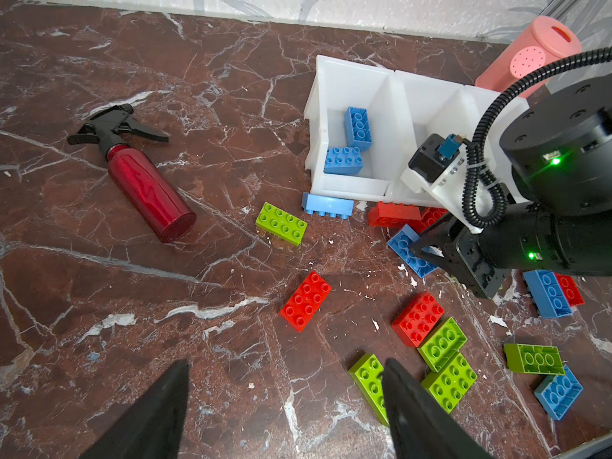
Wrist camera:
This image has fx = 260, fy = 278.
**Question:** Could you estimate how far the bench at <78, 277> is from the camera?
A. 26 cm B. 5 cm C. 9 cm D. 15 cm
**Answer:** A.

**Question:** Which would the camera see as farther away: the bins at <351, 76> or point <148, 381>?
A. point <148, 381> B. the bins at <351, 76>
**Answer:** B.

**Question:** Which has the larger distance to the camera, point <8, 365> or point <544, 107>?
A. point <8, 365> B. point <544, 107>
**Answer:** A.

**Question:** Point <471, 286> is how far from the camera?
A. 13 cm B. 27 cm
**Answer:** B.

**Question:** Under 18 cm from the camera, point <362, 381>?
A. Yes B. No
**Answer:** B.

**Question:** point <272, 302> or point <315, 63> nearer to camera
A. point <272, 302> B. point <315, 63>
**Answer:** A.

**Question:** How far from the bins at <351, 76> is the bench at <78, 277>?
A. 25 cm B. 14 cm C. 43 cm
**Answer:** C.

